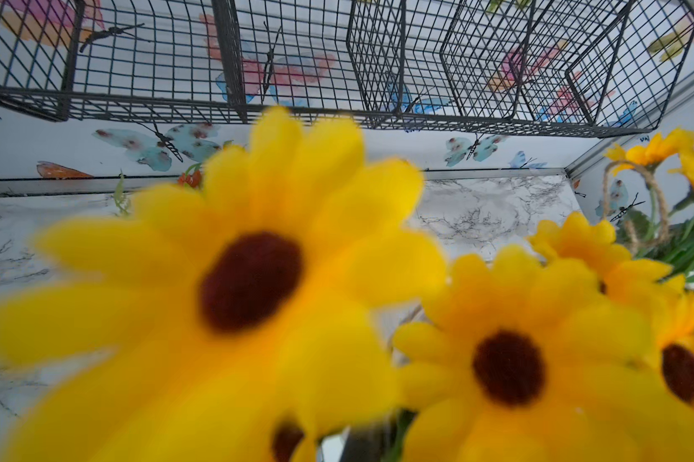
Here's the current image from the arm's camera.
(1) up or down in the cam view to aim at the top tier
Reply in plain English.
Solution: The answer is up.
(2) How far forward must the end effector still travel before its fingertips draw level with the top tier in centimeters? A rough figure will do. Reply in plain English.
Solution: 40 centimetres from the fingertips.
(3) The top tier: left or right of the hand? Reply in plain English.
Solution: It's right for the top tier.
